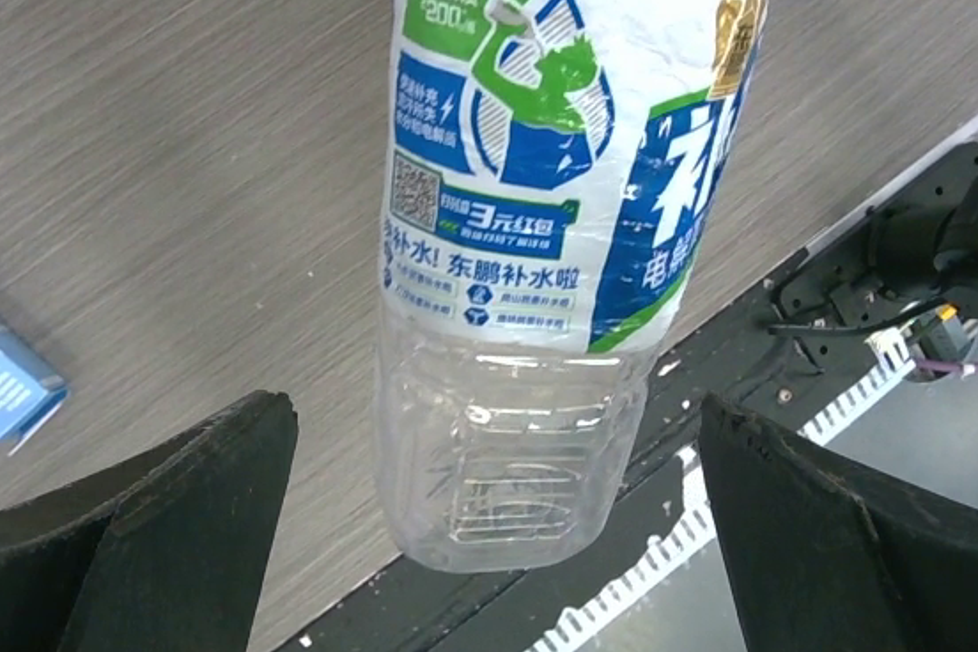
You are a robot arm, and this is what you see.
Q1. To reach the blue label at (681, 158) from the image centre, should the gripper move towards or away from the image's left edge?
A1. away from

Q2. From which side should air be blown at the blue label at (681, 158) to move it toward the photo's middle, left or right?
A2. right

